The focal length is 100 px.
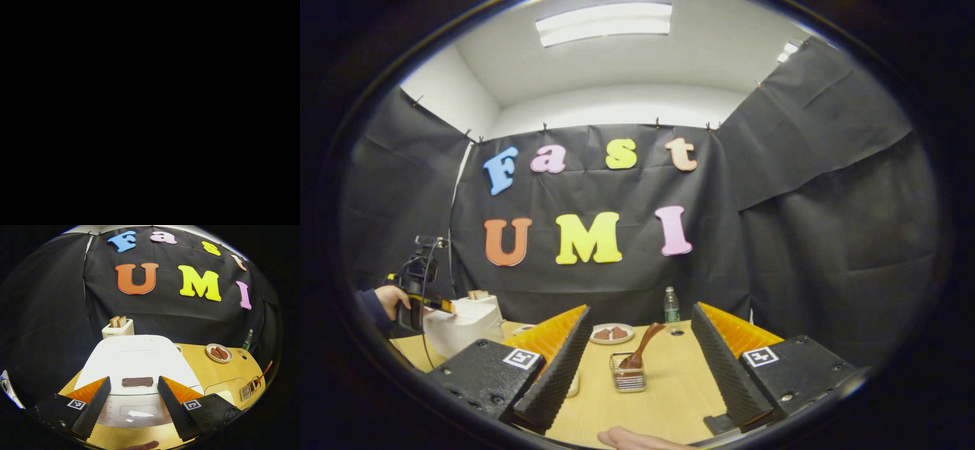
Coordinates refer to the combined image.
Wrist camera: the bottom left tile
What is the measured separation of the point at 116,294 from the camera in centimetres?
64.1

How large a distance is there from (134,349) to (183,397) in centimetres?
18.8

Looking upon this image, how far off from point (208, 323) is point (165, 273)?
0.530 metres

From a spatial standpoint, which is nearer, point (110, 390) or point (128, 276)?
point (110, 390)

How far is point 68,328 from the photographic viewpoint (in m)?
0.539

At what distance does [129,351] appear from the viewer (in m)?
0.242

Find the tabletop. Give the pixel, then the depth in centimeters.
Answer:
(220, 371), 39.1 centimeters

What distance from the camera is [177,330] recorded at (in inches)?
29.31

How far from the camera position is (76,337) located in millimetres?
622

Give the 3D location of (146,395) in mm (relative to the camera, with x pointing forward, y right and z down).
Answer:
(130, -2, 101)

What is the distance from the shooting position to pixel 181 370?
180 mm

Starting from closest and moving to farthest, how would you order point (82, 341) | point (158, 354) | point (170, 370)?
point (170, 370) < point (158, 354) < point (82, 341)

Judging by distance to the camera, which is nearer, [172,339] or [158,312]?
[158,312]

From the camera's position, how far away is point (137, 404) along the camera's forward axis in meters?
0.112

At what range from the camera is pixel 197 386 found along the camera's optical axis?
13.7cm

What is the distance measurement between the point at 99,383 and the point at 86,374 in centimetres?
6.6

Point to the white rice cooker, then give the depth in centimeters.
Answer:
(139,362), 20.5 centimeters

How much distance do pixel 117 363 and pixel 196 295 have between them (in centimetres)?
72.5

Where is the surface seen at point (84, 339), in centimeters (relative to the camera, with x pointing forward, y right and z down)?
(69.0, -53.4, 1.7)
